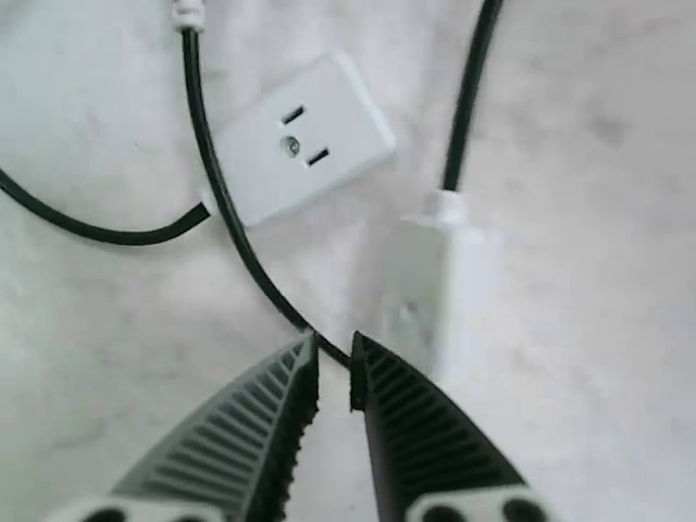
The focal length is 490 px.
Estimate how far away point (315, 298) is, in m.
0.141
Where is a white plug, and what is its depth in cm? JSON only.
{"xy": [445, 287], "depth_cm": 13.2}
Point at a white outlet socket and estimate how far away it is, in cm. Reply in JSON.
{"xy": [302, 145], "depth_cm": 11.4}
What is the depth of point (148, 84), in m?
0.132
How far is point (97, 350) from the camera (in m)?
0.158
